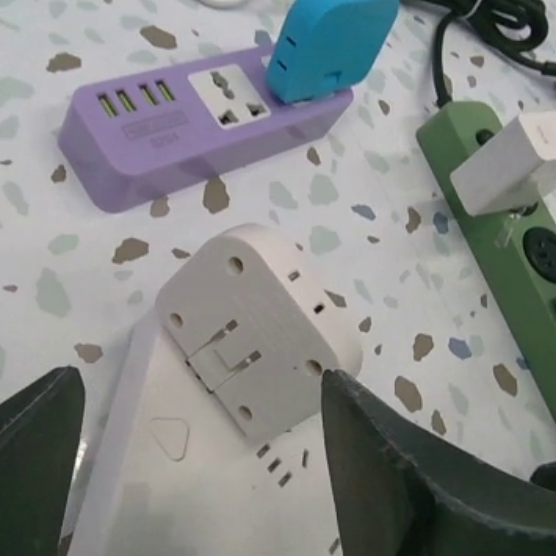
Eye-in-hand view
Measured at the fingertips, my distance to the cream square plastic adapter located at (x=256, y=331) is 1.9 in.
